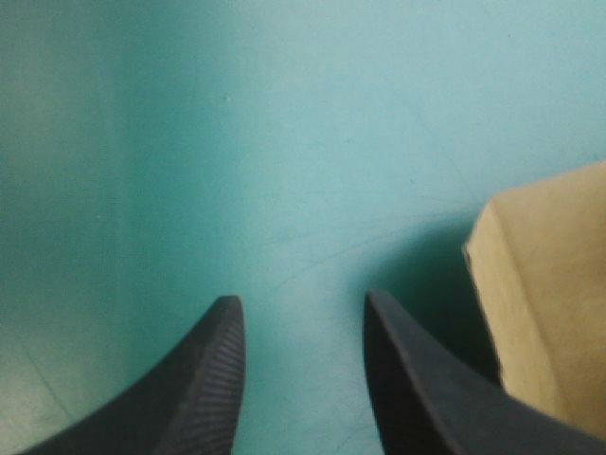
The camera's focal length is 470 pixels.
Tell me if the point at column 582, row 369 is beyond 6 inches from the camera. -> Yes.
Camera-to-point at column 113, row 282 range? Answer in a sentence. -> The depth is 11.3 inches.
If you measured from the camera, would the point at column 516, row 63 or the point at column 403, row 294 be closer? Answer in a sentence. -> The closer one is the point at column 403, row 294.
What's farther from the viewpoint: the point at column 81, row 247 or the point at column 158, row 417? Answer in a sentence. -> I think the point at column 81, row 247.
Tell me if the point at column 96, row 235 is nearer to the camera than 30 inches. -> Yes.
